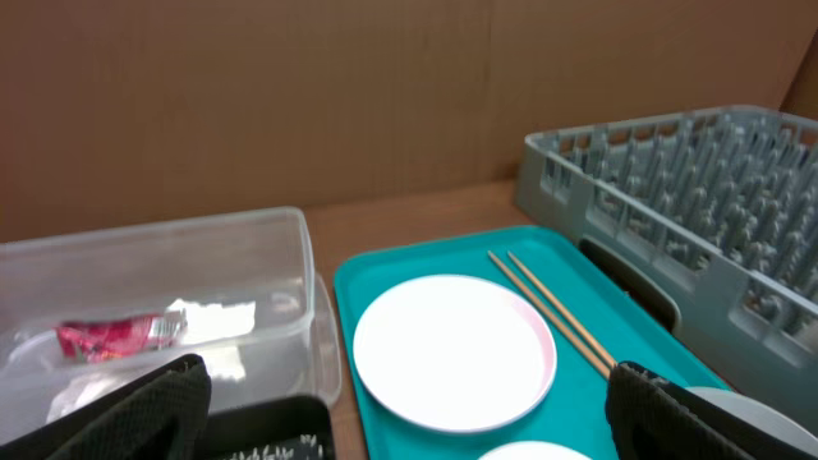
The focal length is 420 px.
The lateral correction needed for the thin wooden chopstick at <555, 320> is to the right.
Relative to the gripper, the plate at <455, 349> is on the right.
The approach depth from the fingertips to the plate at <455, 349> is about 24.0 cm.
